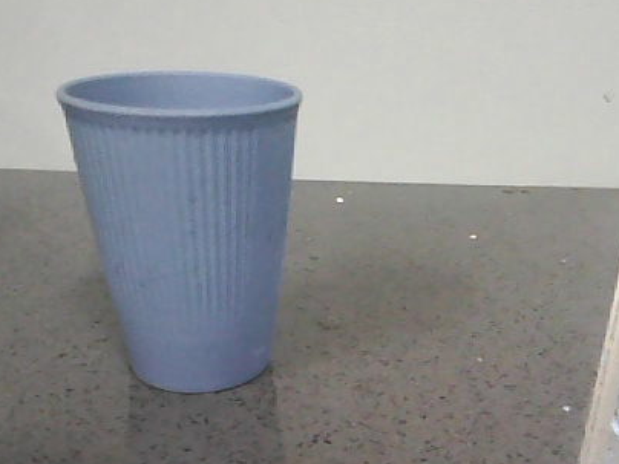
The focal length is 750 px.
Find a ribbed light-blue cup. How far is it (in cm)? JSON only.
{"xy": [186, 227], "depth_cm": 24.8}
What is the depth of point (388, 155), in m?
0.562
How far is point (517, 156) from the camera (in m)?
0.567
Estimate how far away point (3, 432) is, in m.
0.260
